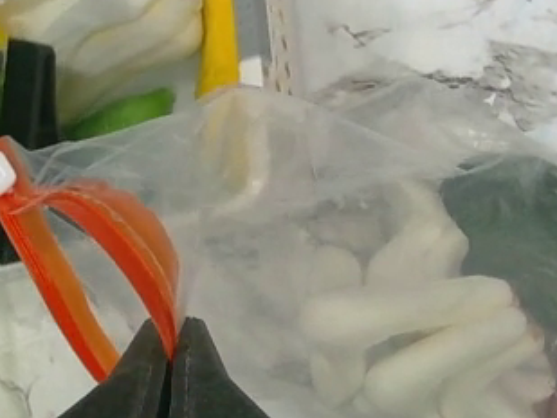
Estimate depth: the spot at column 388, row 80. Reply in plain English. About 37.0 cm.
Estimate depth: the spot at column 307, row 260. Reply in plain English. About 28.7 cm.
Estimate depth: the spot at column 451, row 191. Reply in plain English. About 31.3 cm.
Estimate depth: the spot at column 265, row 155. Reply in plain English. About 28.6 cm.
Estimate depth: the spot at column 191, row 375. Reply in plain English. About 10.5 cm.
